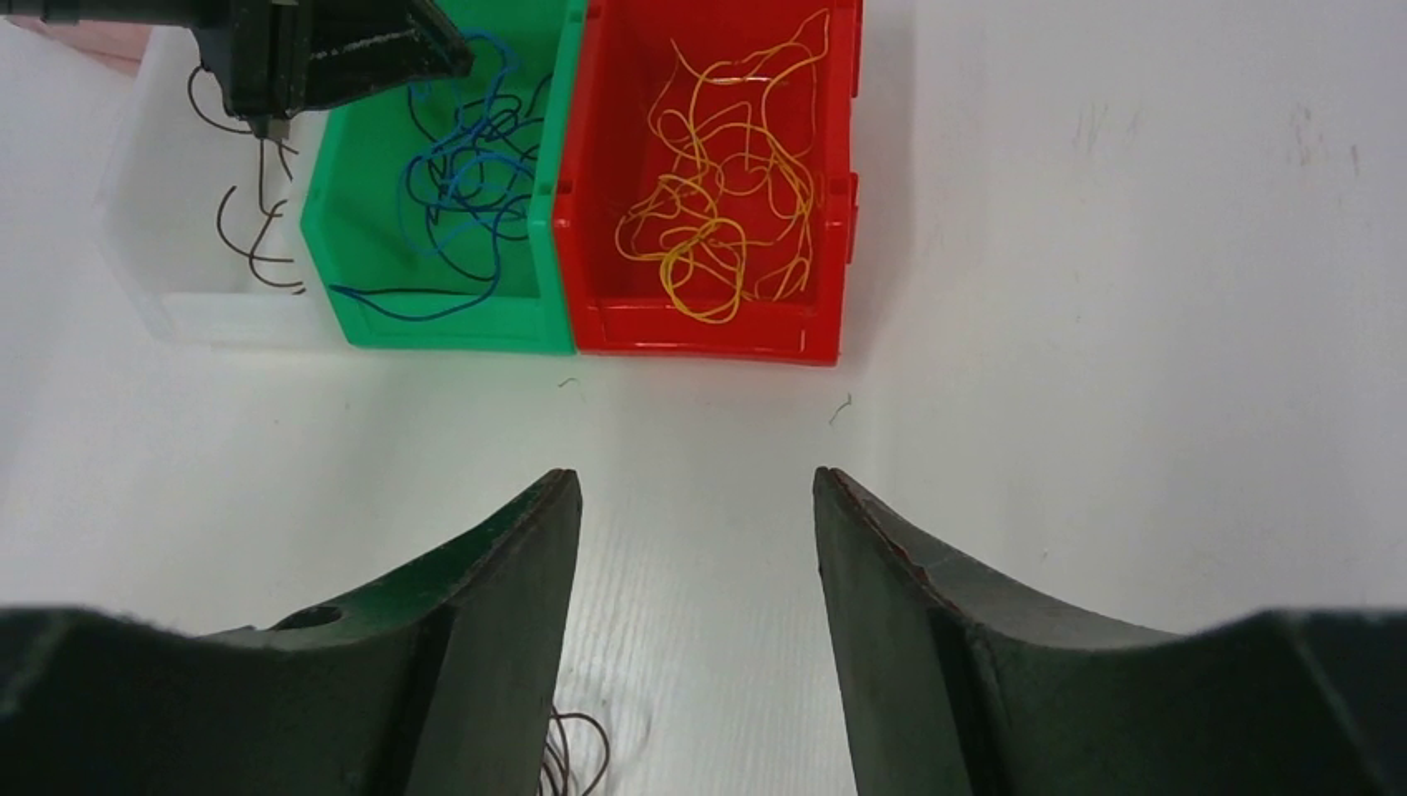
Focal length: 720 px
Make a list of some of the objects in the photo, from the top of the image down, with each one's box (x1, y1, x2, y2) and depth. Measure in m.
1. red plastic bin: [554, 0, 863, 365], 0.336 m
2. green plastic bin: [300, 0, 587, 353], 0.339 m
3. yellow string: [616, 10, 830, 323], 0.335 m
4. white plastic bin: [96, 28, 345, 348], 0.376 m
5. blue string: [329, 30, 551, 322], 0.396 m

